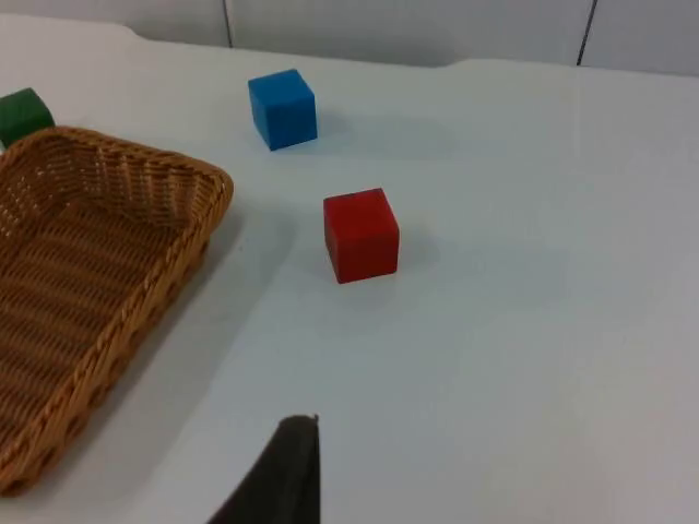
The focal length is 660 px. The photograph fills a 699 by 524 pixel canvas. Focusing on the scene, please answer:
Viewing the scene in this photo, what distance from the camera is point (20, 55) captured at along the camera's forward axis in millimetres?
770

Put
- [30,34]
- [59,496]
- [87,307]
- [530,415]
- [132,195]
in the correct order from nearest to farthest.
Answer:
[59,496], [530,415], [87,307], [132,195], [30,34]

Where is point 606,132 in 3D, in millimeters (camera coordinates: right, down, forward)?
(250, -144, 651)

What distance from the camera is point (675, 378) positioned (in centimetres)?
46.0

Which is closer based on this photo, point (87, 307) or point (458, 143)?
point (87, 307)

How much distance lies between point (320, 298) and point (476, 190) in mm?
186

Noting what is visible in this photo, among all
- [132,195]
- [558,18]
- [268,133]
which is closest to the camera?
[132,195]

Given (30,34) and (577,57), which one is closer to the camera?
(577,57)

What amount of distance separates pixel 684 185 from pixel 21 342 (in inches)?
22.04

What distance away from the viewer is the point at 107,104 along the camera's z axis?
0.697 meters

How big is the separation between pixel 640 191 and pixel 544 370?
225 mm

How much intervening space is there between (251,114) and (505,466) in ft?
1.434

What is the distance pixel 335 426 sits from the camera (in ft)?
1.439

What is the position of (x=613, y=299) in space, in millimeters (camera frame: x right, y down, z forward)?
(201, 14, 509)

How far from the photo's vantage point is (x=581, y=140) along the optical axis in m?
0.644

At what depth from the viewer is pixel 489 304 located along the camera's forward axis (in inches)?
19.97

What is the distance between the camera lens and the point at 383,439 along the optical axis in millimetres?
432

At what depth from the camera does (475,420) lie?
1.443 feet

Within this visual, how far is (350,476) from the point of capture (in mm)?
415

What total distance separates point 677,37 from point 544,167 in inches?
9.05

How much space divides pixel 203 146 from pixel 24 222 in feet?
0.585

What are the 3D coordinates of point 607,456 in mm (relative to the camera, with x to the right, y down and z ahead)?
(162, 110, 421)

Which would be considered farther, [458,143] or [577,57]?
[577,57]
